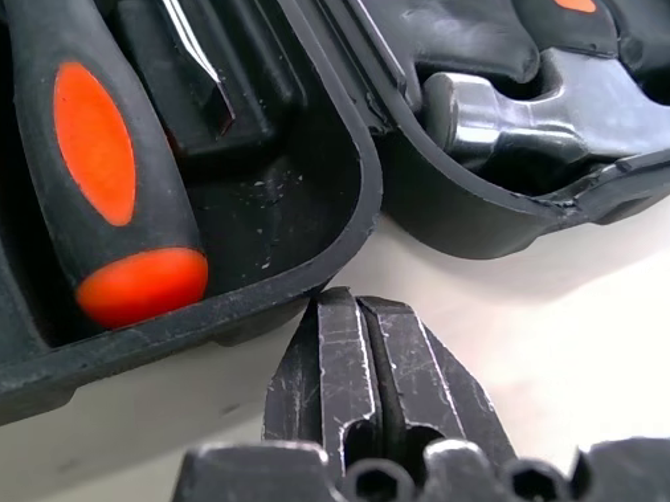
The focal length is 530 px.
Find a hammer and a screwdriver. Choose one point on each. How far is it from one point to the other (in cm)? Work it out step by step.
Hammer: pixel (591, 113), depth ≈ 13.5 cm
Screwdriver: pixel (122, 228), depth ≈ 9.1 cm
Offset across the image ≈ 11.1 cm
Depth offset = 13.5 − 9.1 = 4.4 cm
Straight-line distance = √(offset across the image² + depth offset²) = √(11.1² + 4.4²) = 11.9 cm
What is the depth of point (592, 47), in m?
0.147
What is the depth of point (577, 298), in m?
0.139
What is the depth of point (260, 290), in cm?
8.6
